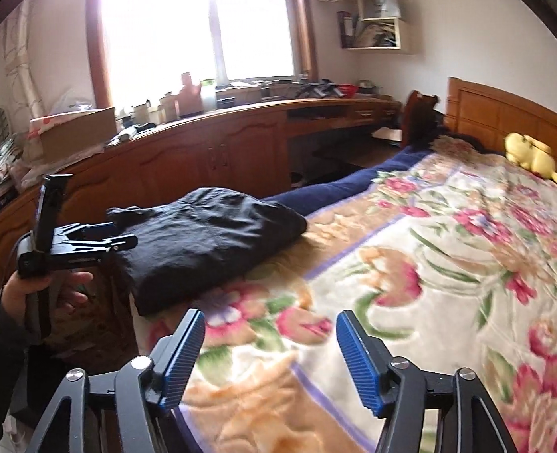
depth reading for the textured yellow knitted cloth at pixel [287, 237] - not in frame
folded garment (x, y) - [209, 243]
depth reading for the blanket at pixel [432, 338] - 26.1 cm
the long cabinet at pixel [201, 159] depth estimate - 92.5 cm
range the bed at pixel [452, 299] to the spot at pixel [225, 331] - 34.7 cm
